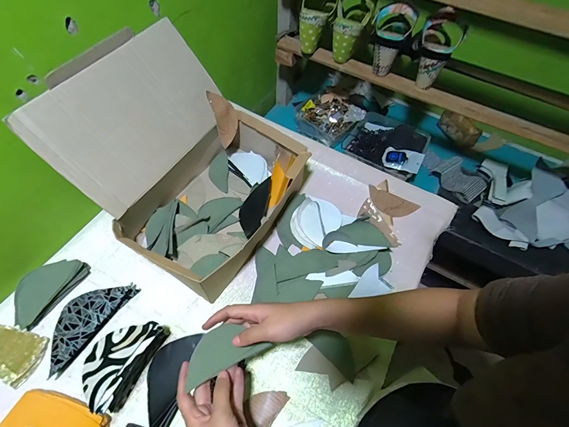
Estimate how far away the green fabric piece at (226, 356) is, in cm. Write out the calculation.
Opposite edges: (186, 391), (272, 343)
Real size ≈ 12.9 cm
Apparent size = √((272 − 186)² + (391 − 343)²) = 98 px
Focal length ≈ 310 px
Distance = focal length × real size ÷ apparent size = 310 × 12.9 ÷ 98 = 40.8 cm
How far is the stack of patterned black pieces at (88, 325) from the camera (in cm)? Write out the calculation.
Opposite edges: (135, 286), (49, 377)
Real size ≈ 20.6 cm
Apparent size = √((135 − 49)² + (377 − 286)²) = 125 px
Distance = focal length × real size ÷ apparent size = 310 × 20.6 ÷ 125 = 51.1 cm
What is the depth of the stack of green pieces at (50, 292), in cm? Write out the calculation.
Opposite edges: (14, 324), (80, 260)
Real size ≈ 15.4 cm
Apparent size = √((80 − 14)² + (324 − 260)²) = 92 px
Distance = focal length × real size ÷ apparent size = 310 × 15.4 ÷ 92 = 51.9 cm
